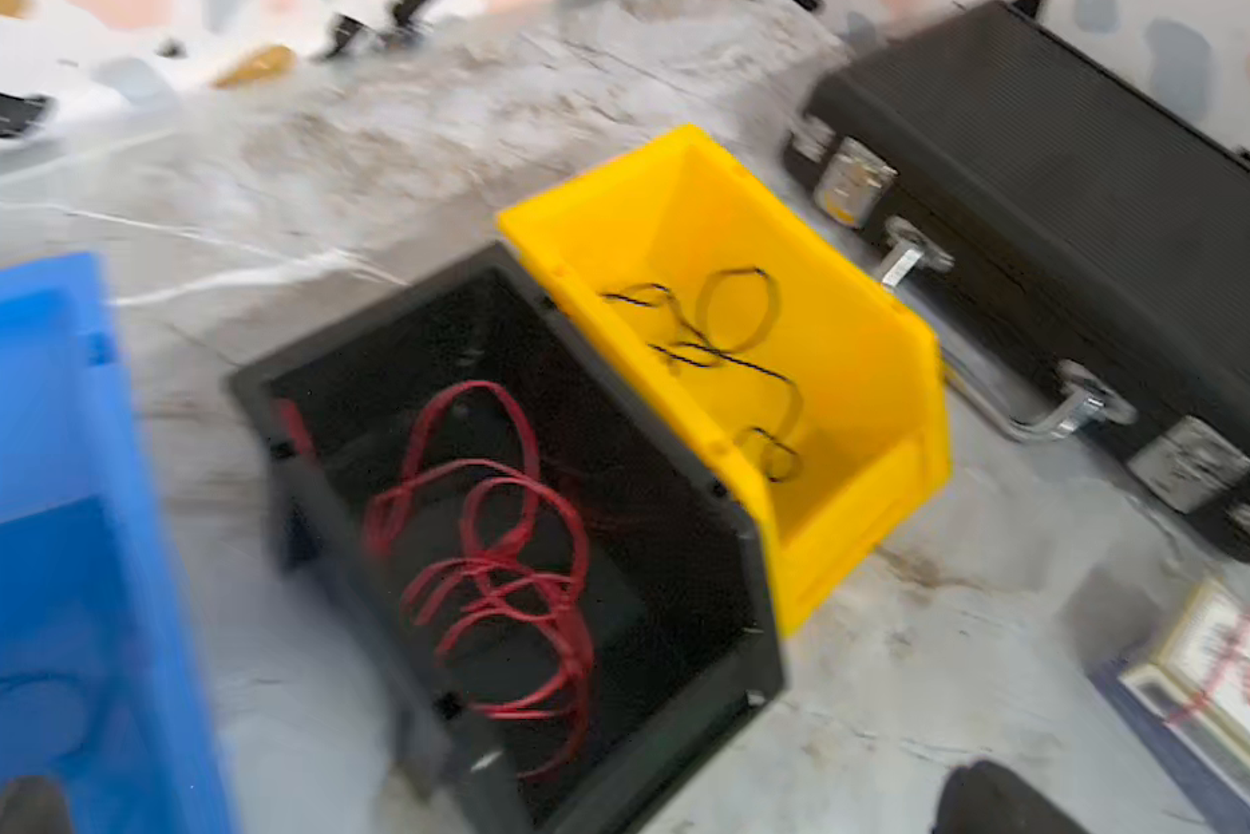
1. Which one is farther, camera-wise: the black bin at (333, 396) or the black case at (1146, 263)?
the black case
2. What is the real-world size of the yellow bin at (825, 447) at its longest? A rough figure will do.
7 in
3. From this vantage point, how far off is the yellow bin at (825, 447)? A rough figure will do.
15 in
